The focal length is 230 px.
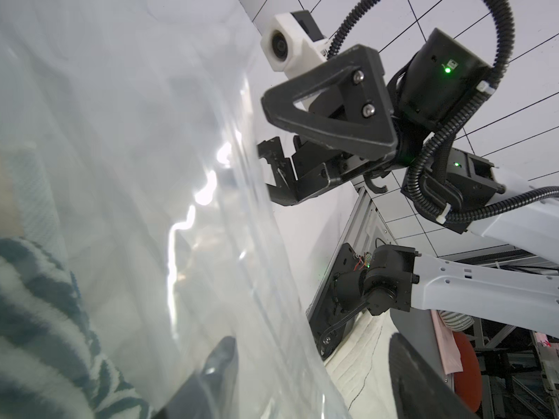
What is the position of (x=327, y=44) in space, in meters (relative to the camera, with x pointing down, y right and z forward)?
(-0.133, 0.043, 0.199)

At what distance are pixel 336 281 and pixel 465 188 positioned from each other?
25.4 cm

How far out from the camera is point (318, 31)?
0.199 meters

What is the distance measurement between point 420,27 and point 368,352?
56.3 centimetres

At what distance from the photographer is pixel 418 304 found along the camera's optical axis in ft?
0.992

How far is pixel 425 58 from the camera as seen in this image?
18.2cm

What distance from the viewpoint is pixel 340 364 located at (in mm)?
370

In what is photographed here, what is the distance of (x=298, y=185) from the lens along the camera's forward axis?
0.226 meters

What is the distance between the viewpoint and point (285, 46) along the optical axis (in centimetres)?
20.2

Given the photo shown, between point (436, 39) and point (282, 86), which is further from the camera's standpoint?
point (436, 39)

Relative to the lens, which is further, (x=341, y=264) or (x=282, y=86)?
(x=341, y=264)

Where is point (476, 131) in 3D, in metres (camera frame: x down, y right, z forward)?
(-0.143, 0.387, 0.423)

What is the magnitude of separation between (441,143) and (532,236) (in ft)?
0.414

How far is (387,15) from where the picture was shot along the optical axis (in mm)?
410

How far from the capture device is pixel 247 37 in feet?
1.544

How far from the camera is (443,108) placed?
0.616 ft

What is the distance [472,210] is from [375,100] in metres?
0.158

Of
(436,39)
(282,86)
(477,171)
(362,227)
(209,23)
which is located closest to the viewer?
(282,86)

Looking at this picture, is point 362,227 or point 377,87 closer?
point 377,87

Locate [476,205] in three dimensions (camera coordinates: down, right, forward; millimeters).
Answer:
(-4, 189, 206)

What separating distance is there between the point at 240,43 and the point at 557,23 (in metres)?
0.507

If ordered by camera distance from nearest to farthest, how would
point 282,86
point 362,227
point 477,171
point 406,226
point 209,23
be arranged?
point 282,86, point 477,171, point 209,23, point 362,227, point 406,226

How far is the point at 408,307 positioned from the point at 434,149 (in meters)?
0.213
